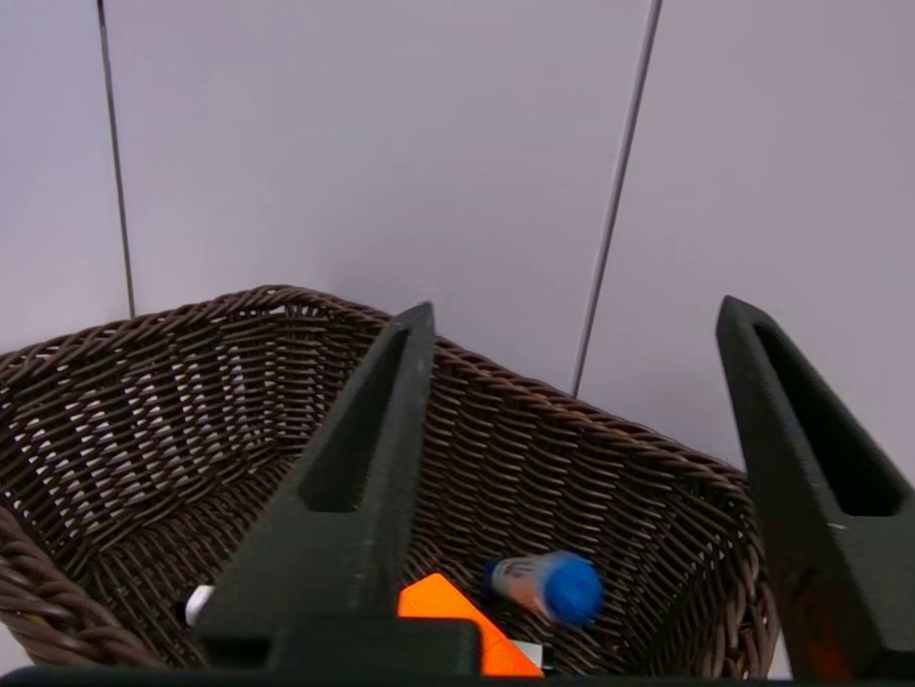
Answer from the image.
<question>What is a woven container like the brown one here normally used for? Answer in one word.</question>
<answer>Storage</answer>
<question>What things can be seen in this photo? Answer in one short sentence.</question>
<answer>A brown wicker basket holding a small blue-capped container, a bright orange object and some white items, with dark gripper fingers in front and a pale paneled wall behind.</answer>
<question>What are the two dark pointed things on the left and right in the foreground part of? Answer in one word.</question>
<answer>Gripper</answer>
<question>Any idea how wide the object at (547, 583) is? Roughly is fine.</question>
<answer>It's about 3 cm across.</answer>
